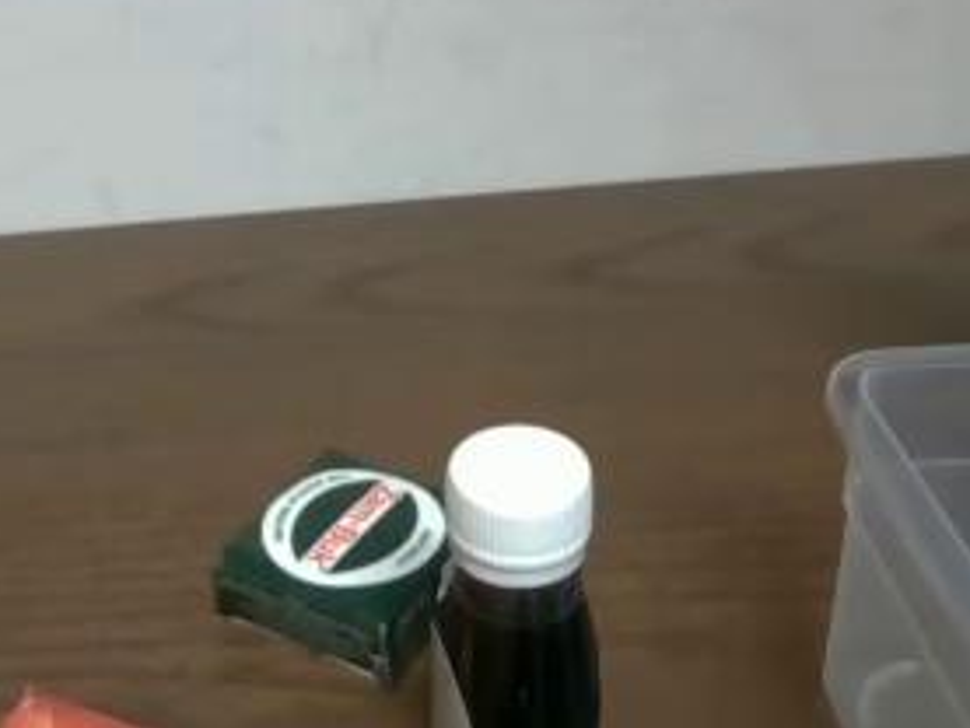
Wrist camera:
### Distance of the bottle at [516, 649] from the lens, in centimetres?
Maybe 23.5 centimetres.

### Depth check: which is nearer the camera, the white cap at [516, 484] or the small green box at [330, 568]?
The white cap is nearer the lens.

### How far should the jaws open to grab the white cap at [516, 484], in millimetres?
My estimate is 28 millimetres.

